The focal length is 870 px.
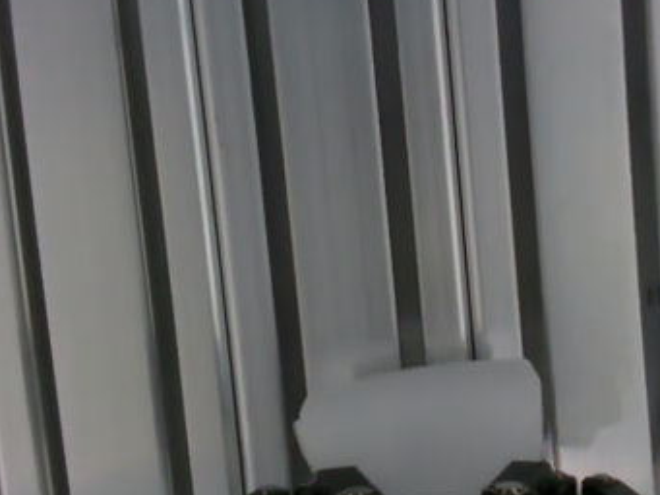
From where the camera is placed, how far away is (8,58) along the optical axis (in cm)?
28.9

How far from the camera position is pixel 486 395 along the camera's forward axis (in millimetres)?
242

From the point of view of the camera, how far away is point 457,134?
276 mm

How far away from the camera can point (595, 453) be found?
0.280 meters

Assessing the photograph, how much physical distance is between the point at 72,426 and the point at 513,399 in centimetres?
14.5

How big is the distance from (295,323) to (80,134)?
9.0 cm

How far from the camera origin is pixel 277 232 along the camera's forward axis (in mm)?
284

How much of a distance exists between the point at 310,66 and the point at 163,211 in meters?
0.066

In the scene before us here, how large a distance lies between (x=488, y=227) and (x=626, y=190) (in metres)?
0.046

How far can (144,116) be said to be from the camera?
0.286 m

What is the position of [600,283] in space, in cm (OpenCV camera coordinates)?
(8.8, 1.2, 27.5)

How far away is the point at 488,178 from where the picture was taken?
0.906 feet

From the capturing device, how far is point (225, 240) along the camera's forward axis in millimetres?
286

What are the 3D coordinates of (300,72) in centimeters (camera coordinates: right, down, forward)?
(-0.9, -5.5, 28.0)

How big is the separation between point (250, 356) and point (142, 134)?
0.078m

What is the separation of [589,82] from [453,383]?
0.106m

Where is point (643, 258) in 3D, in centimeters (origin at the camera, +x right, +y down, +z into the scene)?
(10.1, 0.3, 27.3)

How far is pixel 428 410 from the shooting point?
0.242 metres
